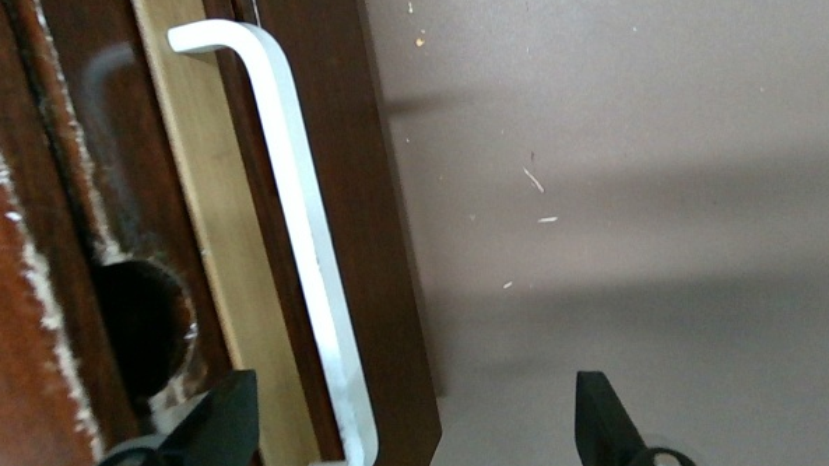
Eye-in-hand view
From the tips of the fingers, how far forward along the approach axis is the handle located at (301, 244)? Answer: 0.009m
left or right of the jaws: the handle located at (301, 244) Answer: left
